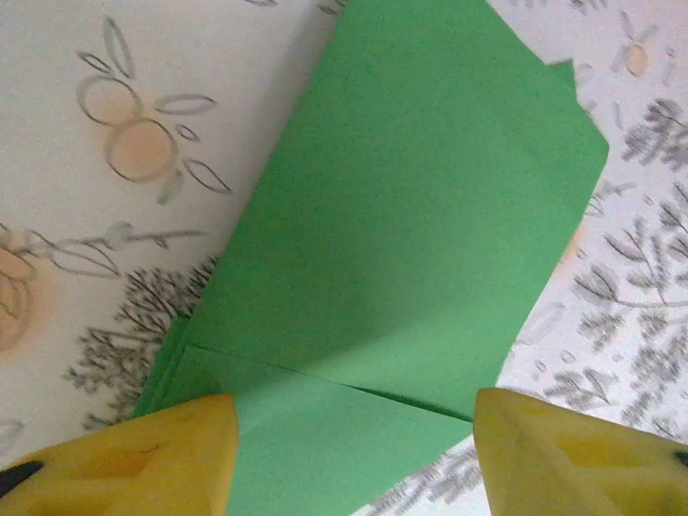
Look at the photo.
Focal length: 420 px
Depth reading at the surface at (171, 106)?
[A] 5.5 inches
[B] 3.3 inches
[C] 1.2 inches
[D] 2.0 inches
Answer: B
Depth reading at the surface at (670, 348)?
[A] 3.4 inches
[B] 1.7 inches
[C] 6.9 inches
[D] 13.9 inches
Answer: C
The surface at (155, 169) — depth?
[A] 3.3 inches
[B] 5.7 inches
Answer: A
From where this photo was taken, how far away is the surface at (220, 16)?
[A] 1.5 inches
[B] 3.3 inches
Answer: B
